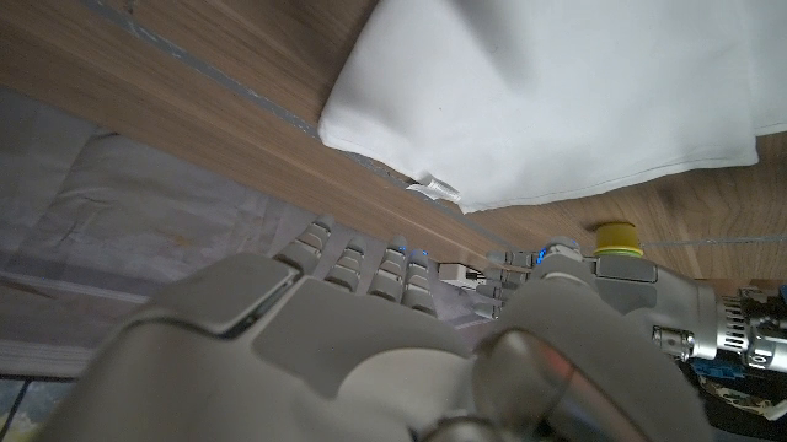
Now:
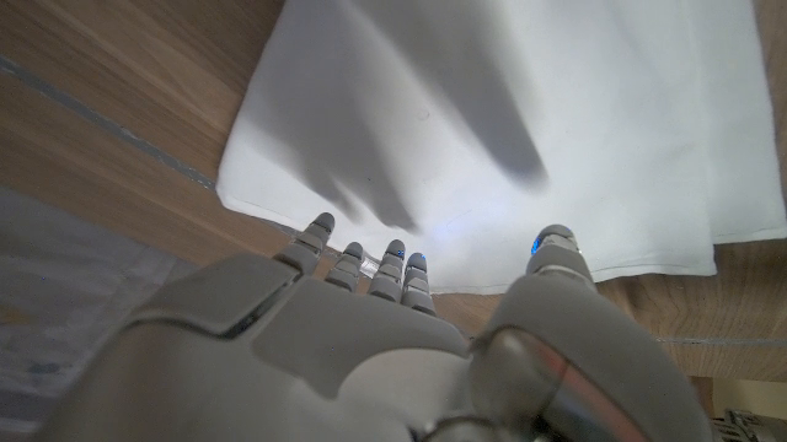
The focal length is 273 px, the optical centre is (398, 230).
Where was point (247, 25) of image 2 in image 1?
out of view
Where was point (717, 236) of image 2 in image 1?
[760, 128]
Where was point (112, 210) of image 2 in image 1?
[227, 158]
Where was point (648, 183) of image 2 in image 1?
[692, 85]
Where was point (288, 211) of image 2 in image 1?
[370, 144]
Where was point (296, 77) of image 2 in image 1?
[390, 31]
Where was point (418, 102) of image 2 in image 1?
[487, 38]
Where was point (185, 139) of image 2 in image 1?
[294, 92]
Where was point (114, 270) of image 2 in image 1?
[231, 207]
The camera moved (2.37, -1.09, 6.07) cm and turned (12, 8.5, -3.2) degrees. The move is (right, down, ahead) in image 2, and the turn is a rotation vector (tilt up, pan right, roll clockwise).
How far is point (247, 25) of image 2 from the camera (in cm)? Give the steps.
In image 1: out of view, so can't triangulate
Estimated depth ≈ 12.2 cm
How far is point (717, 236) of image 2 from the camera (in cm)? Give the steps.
In image 1: (760, 128)
Lens distortion: small
Without the rotation = (760, 128) rotated by (-12, -8.5, 3.2) degrees = (657, 215)
Disparity in x = 657 - 717 = -60 px
Pixels from centre = 657 - 398 = 259 px
Depth = (focal length · move right - pixels from centre · move ahead) / disparity = (273 · 2.37 - 259 · 6.07) / (-60) = (647.01 - 1572.13) / (-60) = -925.12 / (-60) = 15.4 cm
